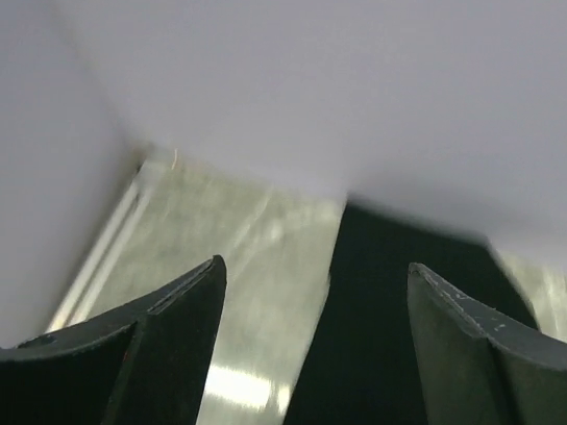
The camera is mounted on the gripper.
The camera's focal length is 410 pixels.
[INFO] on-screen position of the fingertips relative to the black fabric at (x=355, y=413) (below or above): above
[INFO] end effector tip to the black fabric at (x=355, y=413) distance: 242 millimetres
